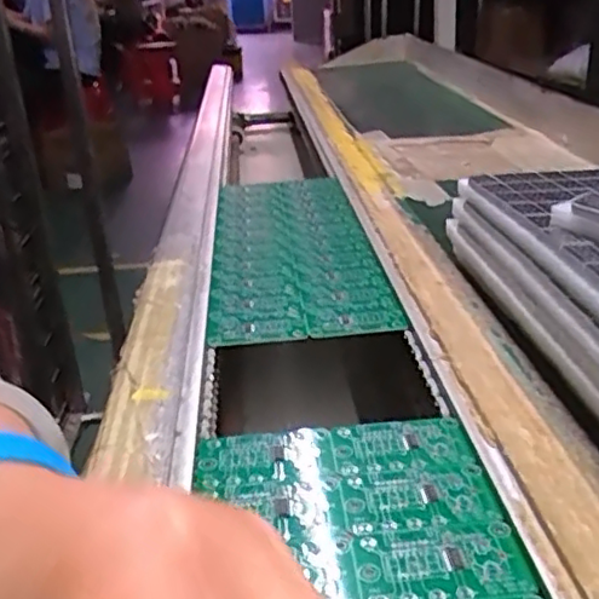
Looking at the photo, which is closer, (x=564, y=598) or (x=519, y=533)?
(x=564, y=598)

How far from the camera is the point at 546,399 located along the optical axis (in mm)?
349

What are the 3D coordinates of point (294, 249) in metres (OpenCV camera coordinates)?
(-0.004, -0.043, 0.615)

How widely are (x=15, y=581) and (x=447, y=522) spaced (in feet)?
0.670

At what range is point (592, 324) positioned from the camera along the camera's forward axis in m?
0.320

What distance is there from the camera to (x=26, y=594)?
12.2 centimetres

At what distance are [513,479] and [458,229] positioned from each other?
0.246 metres

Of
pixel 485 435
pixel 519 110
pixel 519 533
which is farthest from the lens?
pixel 519 110

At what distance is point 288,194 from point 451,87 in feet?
2.973

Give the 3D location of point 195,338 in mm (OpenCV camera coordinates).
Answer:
(-64, 24, 445)

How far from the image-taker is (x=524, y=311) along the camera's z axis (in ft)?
1.288

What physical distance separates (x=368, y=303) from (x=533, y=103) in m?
0.717

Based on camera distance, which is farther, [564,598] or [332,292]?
[332,292]

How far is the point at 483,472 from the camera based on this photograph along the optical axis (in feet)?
1.040

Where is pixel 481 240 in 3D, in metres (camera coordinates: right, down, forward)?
(0.118, -0.039, 0.467)

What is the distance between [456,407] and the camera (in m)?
0.366

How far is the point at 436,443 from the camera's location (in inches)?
13.33

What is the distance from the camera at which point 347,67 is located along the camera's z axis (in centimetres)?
217.3

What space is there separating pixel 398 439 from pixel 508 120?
0.912 meters

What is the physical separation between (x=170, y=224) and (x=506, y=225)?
1.096ft

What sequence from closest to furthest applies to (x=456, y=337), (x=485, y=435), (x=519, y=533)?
(x=519, y=533)
(x=485, y=435)
(x=456, y=337)

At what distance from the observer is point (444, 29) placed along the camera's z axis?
2.619 m

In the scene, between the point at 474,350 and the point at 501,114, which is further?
the point at 501,114
